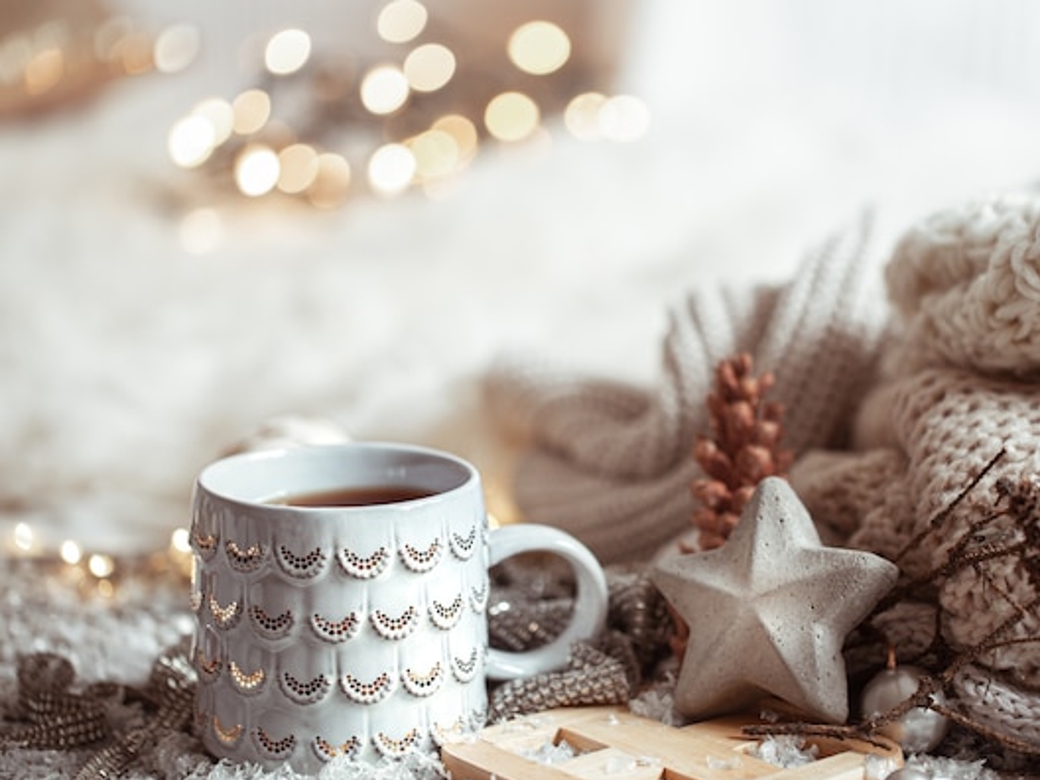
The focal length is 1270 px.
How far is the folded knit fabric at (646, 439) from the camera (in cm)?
83.2
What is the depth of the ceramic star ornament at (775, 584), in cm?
56.9
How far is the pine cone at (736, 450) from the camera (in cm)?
67.8
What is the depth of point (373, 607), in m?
0.552
